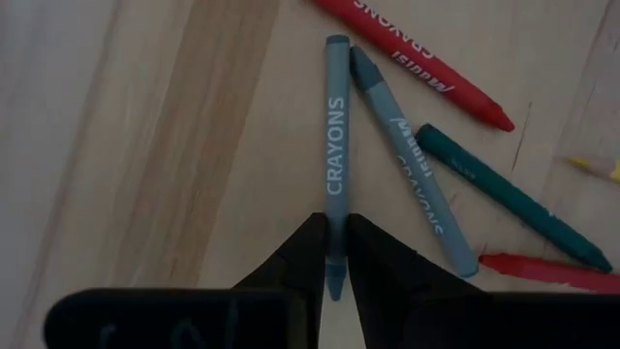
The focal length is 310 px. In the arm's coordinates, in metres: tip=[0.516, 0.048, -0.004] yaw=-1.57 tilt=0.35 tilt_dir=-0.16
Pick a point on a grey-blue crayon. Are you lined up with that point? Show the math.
Grey-blue crayon: pixel (335, 159)
Going straight down, the gripper lands at: (341, 232)
Offset right in the picture ≈ -0.003 m
Offset up in the picture ≈ 0.025 m
Picture right, in the arm's axes = (cos(yaw), sin(yaw)) = (cos(-1.57), sin(-1.57)) = (0.001, -1.000)
Picture up, in the arm's axes = (-sin(yaw), cos(yaw)) = (1.000, 0.001)
Move = offset right × picture right + offset up × picture up = -0.003 × (0.001, -1.000) + 0.025 × (1.000, 0.001) = (0.025, 0.003) m
Target = tip + move = (0.516, 0.048) + (0.025, 0.003) = (0.541, 0.051) m
Length of the move = √(0.025² + 0.003²) = 0.025 m
Lined up (within 0.02 m)? 0.025 ≥ 0.02, so no
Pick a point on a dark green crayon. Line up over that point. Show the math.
Dark green crayon: pixel (504, 194)
Going straight down, the gripper lands at: (341, 232)
Offset right in the picture ≈ 0.055 m
Offset up in the picture ≈ 0.013 m
Picture right, in the arm's axes = (cos(yaw), sin(yaw)) = (cos(-1.57), sin(-1.57)) = (0.001, -1.000)
Picture up, in the arm's axes = (-sin(yaw), cos(yaw)) = (1.000, 0.001)
Move = offset right × picture right + offset up × picture up = 0.055 × (0.001, -1.000) + 0.013 × (1.000, 0.001) = (0.013, -0.055) m
Target = tip + move = (0.516, 0.048) + (0.013, -0.055) = (0.529, -0.007) m
Length of the move = √(0.013² + (-0.055)²) = 0.057 m
Lined up to begin with (within 0.02 m)? 0.057 ≥ 0.02, so no
